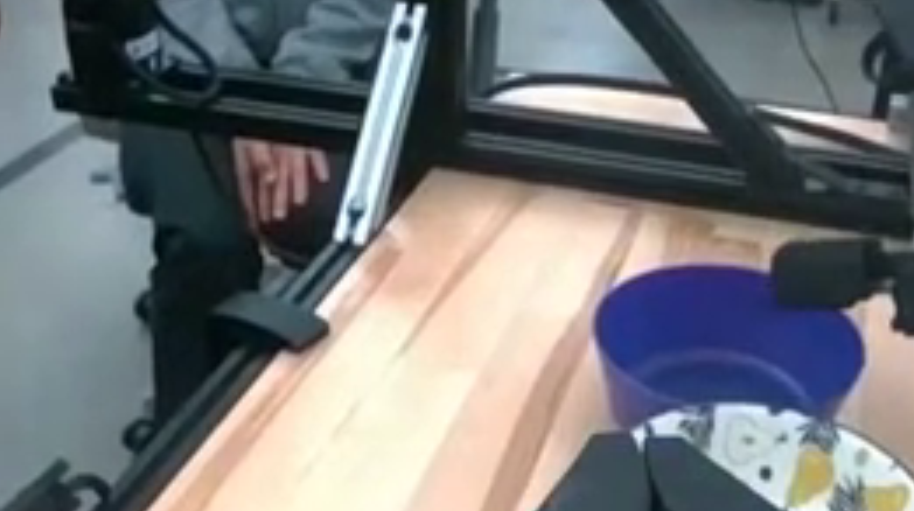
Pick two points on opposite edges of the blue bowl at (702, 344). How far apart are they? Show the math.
Real span ≈ 11.5 cm
Edges: (600, 350), (859, 337)
Apparent span = sqrt((859 - 600)^2 + (350 - 337)^2) = 259 px
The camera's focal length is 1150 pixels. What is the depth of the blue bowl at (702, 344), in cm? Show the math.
Distance from the camera = focal length * real span / apparent span = 1150 * 11.5 / 259 = 51.1 cm
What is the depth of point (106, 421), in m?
1.73
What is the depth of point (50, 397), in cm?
177.5
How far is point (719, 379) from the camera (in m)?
0.52
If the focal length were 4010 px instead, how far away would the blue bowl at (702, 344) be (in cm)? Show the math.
Distance from the camera = focal length * real span / apparent span = 4010 * 11.5 / 259 = 178.1 cm
